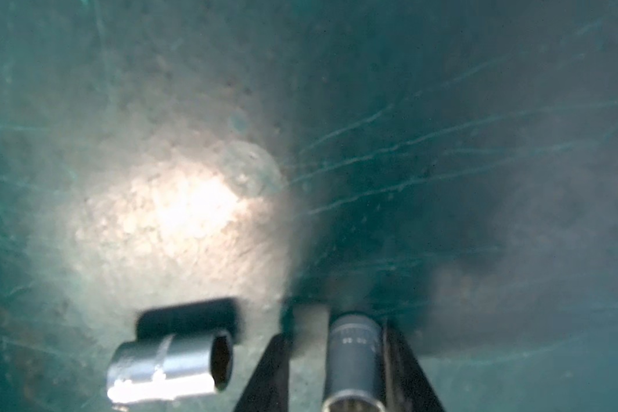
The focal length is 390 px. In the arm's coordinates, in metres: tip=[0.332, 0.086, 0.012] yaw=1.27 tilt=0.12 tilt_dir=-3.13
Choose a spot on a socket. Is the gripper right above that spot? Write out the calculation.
Socket: pixel (354, 373)
Spot straight below the gripper: (347, 376)
Error right in the image ~ 0.001 m
Error up in the image ~ 0.014 m
Image right, in the arm's axes = (cos(yaw), sin(yaw)) = (cos(1.27), sin(1.27)) = (0.296, 0.955)
Image up, in the arm's axes = (-sin(yaw), cos(yaw)) = (-0.955, 0.296)
Move = error right * image right + error up * image up = 0.001 * (0.296, 0.955) + 0.014 * (-0.955, 0.296) = (-0.013, 0.005) m
Target = tip + move = (0.332, 0.086) + (-0.013, 0.005) = (0.319, 0.091) m
Distance to move = sqrt((-0.013)**2 + 0.005**2) = 0.014 m
Lined up (within 0.02 m)? 0.014 < 0.02, so yes
